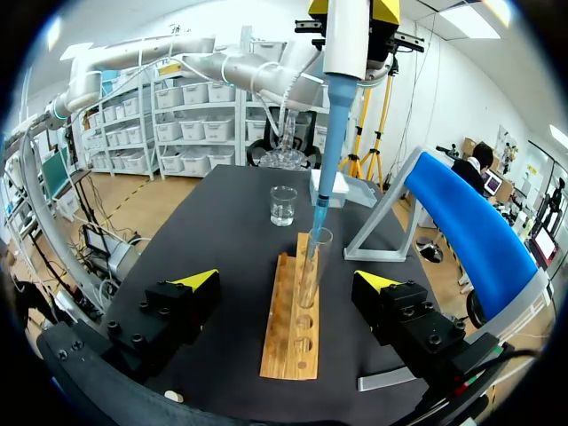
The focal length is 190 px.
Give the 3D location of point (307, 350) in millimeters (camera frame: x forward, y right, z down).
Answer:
(170, 23, 166)

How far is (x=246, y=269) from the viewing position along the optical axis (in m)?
0.35

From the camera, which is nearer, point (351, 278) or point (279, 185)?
point (351, 278)

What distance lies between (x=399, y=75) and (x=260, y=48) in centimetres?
171.0

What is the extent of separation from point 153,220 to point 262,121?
1.44 metres

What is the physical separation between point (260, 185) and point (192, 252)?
340mm

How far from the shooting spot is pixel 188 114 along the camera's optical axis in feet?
6.61

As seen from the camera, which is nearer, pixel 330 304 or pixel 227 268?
pixel 330 304

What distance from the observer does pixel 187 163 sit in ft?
6.32

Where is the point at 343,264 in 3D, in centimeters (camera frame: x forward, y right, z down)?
(38.0, 12.1, 12.5)

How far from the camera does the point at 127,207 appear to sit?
1.58 m

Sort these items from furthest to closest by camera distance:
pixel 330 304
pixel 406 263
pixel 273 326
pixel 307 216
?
pixel 307 216 > pixel 406 263 > pixel 330 304 > pixel 273 326

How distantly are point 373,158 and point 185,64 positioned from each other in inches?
75.10

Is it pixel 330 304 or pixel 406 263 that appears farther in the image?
pixel 406 263

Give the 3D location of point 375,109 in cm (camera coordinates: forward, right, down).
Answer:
(188.1, 107.4, -119.2)

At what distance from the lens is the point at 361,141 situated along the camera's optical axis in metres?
2.12

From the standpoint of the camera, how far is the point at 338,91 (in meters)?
0.09

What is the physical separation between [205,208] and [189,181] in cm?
192.4

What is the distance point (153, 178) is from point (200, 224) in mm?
2409

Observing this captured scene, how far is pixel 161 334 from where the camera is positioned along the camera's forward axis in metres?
0.04

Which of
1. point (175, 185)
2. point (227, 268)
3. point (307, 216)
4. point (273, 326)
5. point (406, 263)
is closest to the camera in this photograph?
point (273, 326)

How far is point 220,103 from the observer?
5.204ft

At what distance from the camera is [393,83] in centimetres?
168.3
